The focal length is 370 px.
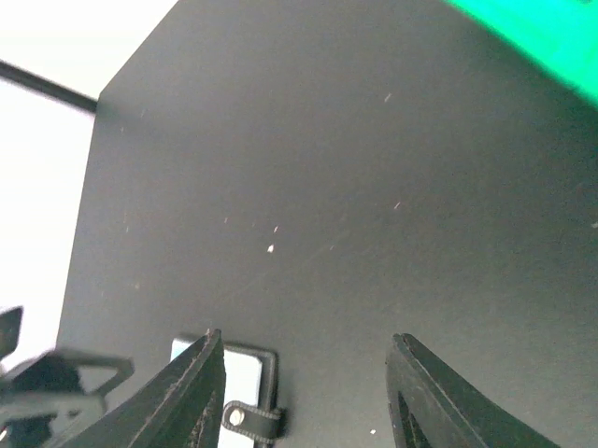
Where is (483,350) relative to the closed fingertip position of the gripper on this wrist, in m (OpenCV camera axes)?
(0.095, 0.032, 0.092)

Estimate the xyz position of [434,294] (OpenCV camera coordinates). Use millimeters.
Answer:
(81, 40, 211)

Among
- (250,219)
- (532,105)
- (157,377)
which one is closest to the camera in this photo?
(157,377)

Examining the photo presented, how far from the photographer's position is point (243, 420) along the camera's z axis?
258 millimetres

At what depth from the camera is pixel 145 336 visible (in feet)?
1.451

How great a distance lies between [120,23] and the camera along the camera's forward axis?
0.696 m

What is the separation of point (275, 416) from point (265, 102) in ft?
0.923

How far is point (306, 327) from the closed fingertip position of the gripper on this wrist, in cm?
18.2

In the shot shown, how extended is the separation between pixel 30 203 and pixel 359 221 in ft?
2.568

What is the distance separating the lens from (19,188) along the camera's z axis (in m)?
0.750

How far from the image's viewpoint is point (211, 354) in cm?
8.8

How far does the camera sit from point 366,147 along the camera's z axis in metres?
0.266

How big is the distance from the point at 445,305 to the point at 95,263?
0.591m

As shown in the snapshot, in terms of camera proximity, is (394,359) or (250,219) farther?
(250,219)

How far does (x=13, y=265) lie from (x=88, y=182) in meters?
0.217

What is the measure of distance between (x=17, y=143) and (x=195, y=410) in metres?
0.913

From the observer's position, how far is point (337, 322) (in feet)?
0.832

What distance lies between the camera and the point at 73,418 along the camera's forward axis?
0.275 metres

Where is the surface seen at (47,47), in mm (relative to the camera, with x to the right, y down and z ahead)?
(-511, -368, 745)

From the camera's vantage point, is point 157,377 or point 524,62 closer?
point 157,377

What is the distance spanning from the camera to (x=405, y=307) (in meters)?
0.221

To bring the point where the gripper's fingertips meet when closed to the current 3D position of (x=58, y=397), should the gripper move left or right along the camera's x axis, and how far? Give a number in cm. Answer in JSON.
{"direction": "left", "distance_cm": 18.3}

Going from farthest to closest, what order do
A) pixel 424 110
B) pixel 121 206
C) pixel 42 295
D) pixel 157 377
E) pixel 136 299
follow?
pixel 42 295, pixel 121 206, pixel 136 299, pixel 424 110, pixel 157 377

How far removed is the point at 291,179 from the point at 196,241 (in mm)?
150

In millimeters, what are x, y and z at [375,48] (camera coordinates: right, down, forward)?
(62, -137, 280)

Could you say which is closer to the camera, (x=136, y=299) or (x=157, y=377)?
(x=157, y=377)

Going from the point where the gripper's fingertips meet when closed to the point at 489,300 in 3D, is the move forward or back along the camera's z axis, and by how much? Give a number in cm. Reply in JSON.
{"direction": "forward", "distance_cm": 9.5}
